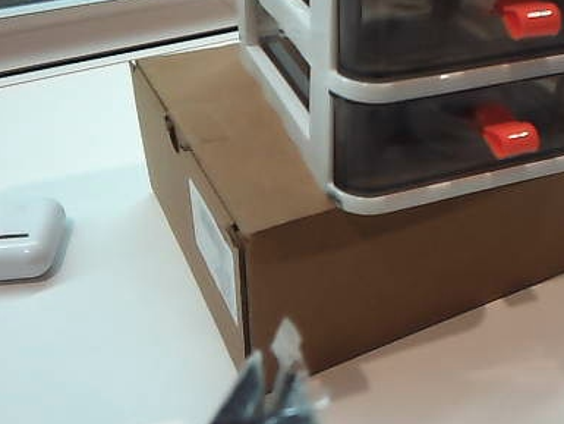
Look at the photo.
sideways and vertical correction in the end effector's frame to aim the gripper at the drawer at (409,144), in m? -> 0.036 m to the right and 0.053 m down
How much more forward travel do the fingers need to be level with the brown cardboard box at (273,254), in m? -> about 0.134 m
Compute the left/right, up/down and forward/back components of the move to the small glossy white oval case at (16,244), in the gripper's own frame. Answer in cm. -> 15.4 cm to the left, 13.7 cm down and 20.0 cm forward
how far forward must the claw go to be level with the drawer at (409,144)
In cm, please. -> about 15.8 cm
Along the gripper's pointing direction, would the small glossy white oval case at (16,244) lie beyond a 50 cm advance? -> nope
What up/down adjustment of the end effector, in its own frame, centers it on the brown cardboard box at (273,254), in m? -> 0.088 m down
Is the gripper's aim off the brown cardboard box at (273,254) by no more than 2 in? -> nope
